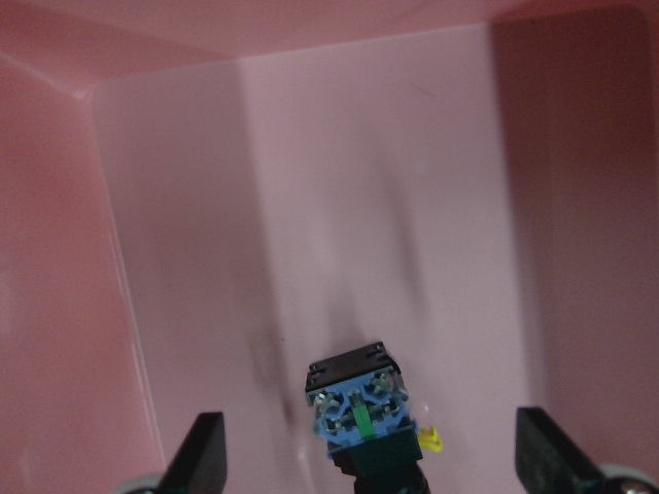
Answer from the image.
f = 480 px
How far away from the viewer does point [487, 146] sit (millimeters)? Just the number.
192
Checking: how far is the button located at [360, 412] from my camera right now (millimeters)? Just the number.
174
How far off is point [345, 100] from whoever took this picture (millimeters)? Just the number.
189
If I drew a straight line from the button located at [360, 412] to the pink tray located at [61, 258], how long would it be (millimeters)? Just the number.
116
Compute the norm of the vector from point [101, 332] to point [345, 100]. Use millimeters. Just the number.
127
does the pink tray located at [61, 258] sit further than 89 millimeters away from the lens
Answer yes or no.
Yes
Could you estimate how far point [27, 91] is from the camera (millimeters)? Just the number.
151
